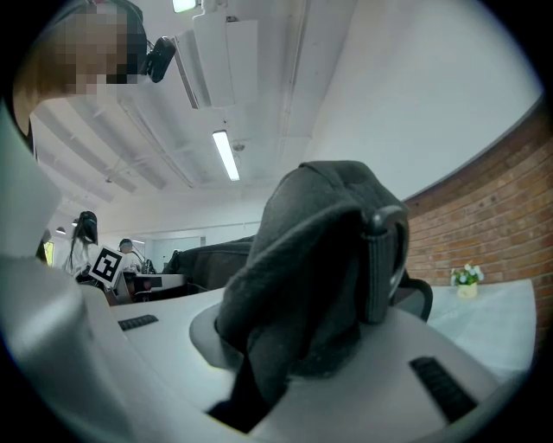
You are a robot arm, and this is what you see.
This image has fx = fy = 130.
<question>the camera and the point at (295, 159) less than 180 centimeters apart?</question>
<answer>Nope</answer>
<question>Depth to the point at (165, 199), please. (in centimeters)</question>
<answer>~303.2 centimeters</answer>
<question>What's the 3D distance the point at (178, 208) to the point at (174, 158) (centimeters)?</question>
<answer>~133.8 centimeters</answer>
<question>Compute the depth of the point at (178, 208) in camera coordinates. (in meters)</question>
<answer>~3.005 meters</answer>
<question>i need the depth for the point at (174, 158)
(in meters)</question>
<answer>~2.233 meters</answer>
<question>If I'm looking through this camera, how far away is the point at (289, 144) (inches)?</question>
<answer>~84.1 inches</answer>
